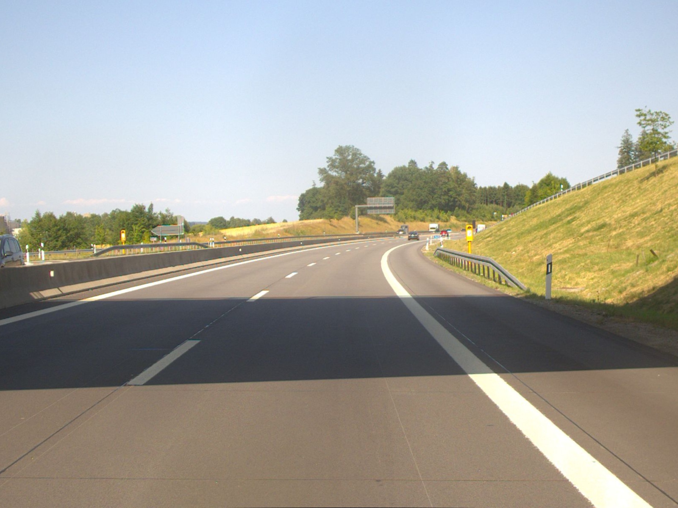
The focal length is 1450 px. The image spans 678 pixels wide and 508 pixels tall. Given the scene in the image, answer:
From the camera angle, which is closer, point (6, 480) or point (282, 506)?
point (282, 506)

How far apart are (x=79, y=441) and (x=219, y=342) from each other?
9.39m

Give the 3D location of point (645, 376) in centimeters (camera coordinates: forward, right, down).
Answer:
(1582, 334, 133)

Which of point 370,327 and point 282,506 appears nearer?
point 282,506

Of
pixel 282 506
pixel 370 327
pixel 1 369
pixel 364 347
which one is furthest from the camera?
pixel 370 327

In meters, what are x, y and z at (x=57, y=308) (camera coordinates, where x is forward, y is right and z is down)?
(28.27, -5.48, 1.06)

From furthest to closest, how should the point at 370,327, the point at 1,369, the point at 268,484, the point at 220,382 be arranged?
the point at 370,327 → the point at 1,369 → the point at 220,382 → the point at 268,484

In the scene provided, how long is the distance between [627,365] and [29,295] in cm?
1613

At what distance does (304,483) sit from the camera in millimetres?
8929

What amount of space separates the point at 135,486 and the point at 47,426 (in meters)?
2.74

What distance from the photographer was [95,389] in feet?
46.7

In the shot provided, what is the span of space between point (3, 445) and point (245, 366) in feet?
20.5

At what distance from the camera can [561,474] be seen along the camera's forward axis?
929cm

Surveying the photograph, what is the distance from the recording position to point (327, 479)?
8.97 meters

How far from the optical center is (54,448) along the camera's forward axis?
10.2 m

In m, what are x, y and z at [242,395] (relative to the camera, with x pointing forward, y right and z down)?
(13.63, -0.90, 1.32)

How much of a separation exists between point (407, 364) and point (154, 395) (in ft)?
14.2

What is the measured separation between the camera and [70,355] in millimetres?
17909

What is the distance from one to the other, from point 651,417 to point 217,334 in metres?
10.4

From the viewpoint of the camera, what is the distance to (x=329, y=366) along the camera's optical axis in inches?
657

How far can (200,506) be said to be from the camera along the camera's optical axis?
8.23 meters

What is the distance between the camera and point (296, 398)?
13.4 m

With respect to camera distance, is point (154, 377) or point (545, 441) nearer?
point (545, 441)
